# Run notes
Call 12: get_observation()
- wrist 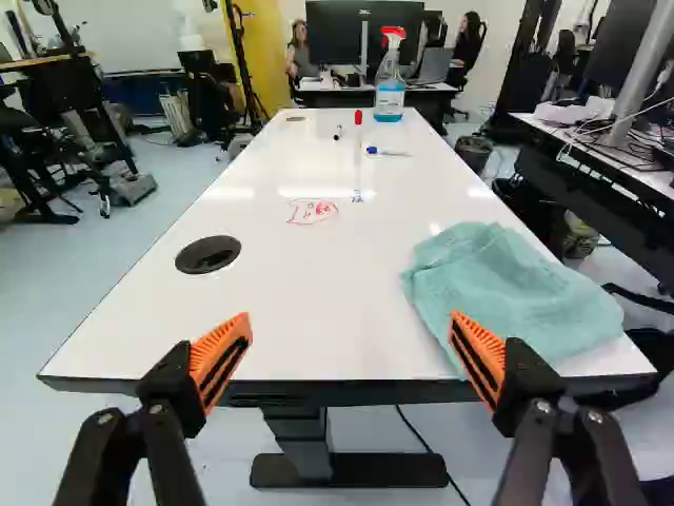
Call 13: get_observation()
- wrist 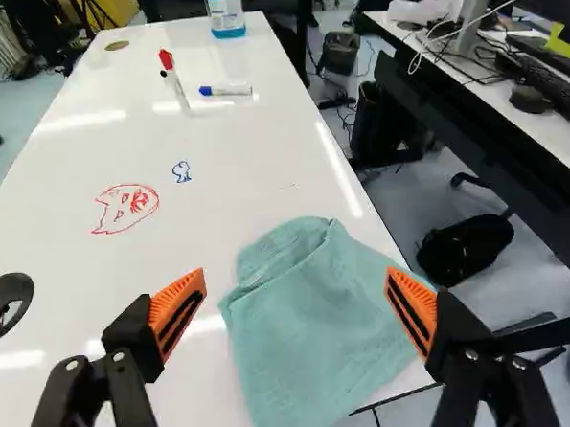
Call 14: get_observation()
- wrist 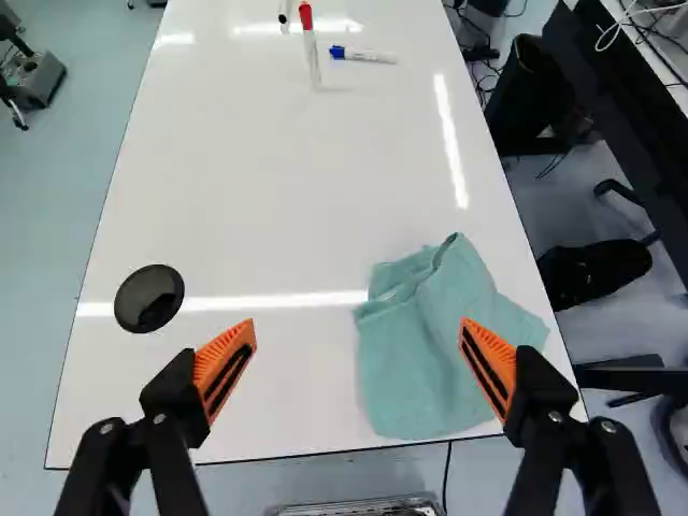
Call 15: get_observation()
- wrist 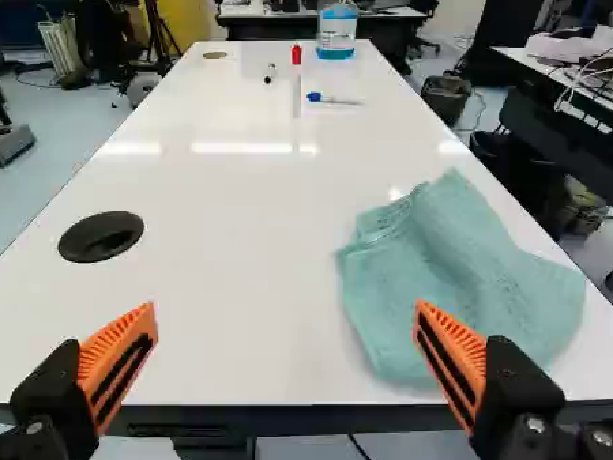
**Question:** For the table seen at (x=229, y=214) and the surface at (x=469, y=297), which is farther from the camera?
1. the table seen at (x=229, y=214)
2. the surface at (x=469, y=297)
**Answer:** 1

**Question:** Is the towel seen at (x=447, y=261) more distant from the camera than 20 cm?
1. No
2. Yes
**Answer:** 2

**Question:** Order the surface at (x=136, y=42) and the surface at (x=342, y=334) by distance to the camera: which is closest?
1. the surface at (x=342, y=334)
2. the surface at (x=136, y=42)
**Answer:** 1

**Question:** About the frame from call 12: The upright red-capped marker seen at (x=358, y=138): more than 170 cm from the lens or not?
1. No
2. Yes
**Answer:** 1

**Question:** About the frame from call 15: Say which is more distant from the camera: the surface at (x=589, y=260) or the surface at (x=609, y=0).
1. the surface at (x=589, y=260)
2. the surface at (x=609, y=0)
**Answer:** 1

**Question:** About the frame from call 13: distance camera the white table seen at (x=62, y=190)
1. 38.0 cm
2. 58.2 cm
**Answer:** 1

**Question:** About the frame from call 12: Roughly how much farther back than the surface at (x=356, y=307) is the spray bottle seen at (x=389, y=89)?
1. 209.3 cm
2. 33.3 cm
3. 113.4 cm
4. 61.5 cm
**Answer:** 4

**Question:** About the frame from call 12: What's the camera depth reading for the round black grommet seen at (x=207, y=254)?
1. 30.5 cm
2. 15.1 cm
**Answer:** 1

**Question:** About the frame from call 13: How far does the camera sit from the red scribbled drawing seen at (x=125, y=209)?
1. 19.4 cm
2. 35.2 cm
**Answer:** 2

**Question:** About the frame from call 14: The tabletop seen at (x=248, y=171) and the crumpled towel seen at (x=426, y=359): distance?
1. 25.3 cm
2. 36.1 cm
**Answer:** 2

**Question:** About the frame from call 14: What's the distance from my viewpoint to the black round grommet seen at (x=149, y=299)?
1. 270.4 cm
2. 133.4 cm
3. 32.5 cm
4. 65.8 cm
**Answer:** 3

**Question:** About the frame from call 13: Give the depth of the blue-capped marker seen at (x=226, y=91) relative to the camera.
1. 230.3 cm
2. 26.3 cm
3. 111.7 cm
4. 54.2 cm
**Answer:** 4

